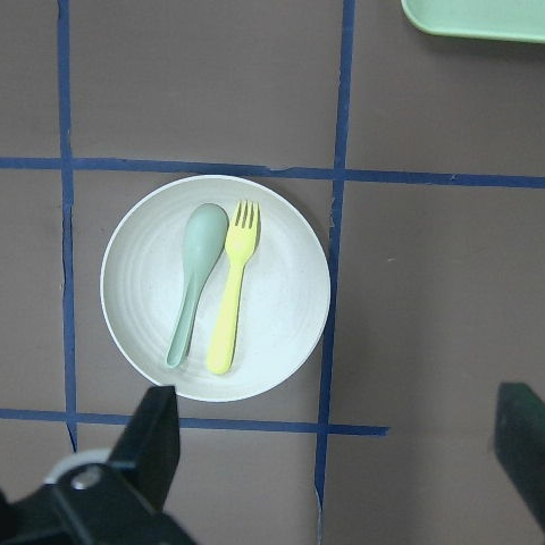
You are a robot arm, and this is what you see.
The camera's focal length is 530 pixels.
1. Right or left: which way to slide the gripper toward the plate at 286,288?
Left, I think.
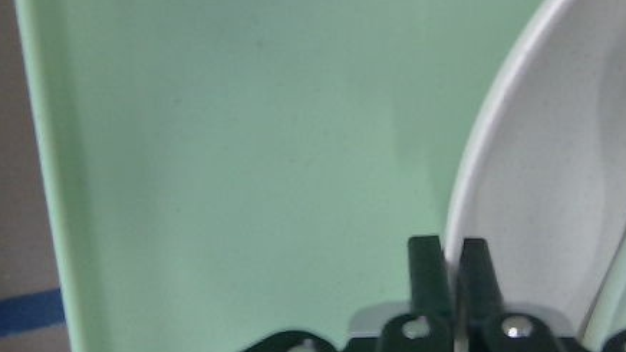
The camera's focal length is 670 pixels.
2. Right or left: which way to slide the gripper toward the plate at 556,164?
Right, I think.
